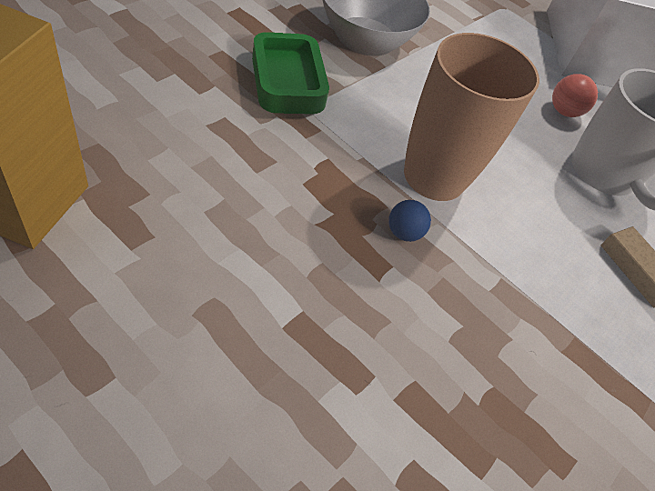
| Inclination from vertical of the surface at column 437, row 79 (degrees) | 0 |
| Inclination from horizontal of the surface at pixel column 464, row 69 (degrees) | 89 |
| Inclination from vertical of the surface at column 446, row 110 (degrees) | 1 |
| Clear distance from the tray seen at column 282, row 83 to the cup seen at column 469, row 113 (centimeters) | 8.2 |
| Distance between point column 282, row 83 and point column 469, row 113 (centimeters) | 18.7 |
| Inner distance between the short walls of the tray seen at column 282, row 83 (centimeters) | 7.0 |
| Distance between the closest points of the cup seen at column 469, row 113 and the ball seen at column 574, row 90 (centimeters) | 13.0 |
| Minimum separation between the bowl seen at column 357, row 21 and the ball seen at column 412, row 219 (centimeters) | 17.9 |
